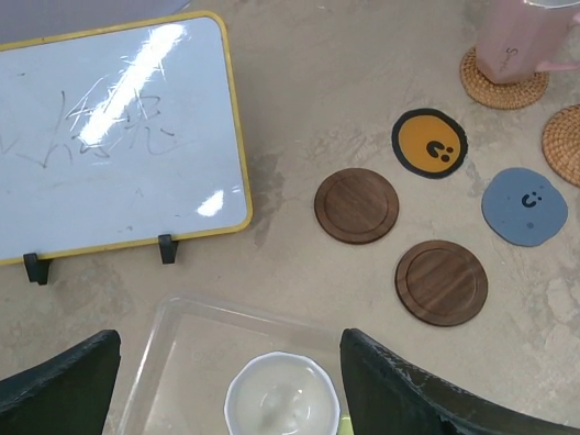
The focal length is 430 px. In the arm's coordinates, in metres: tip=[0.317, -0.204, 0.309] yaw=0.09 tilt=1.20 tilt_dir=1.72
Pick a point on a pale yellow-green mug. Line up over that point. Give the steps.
Pale yellow-green mug: pixel (282, 410)
Going straight down, the gripper lands at: (272, 388)
Offset right in the image ≈ 0.007 m
Offset up in the image ≈ -0.016 m
Image right, in the arm's axes = (cos(yaw), sin(yaw)) = (cos(0.09), sin(0.09)) = (0.996, 0.090)
Image up, in the arm's axes = (-sin(yaw), cos(yaw)) = (-0.090, 0.996)
Move = offset right · image right + offset up · image up = 0.007 · (0.996, 0.090) + (-0.016) · (-0.090, 0.996) = (0.008, -0.015) m
Goal = tip + move = (0.317, -0.204) + (0.008, -0.015) = (0.325, -0.219) m
Distance to move = √(0.008² + (-0.015)²) = 0.017 m
Lined up before the move (within 0.02 m)? 0.017 < 0.02, so yes
